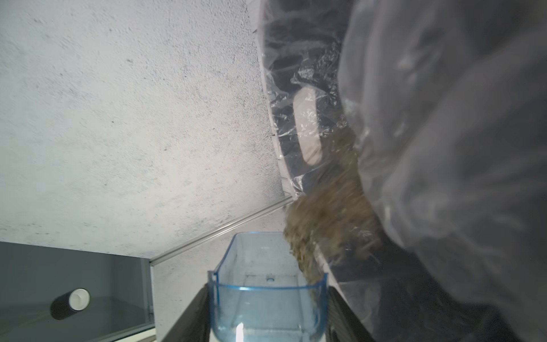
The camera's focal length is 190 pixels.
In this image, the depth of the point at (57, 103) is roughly 10.5 inches.
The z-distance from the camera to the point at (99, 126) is 12.4 inches.
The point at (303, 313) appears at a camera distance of 3.1 inches.
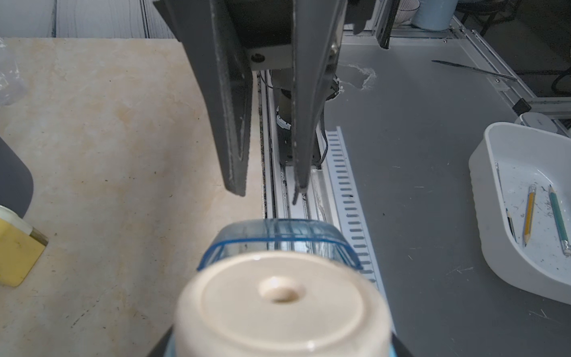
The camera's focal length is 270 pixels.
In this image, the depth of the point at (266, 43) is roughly 5.5 inches.
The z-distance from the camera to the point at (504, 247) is 13.7 inches.
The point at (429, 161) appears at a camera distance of 18.9 inches.
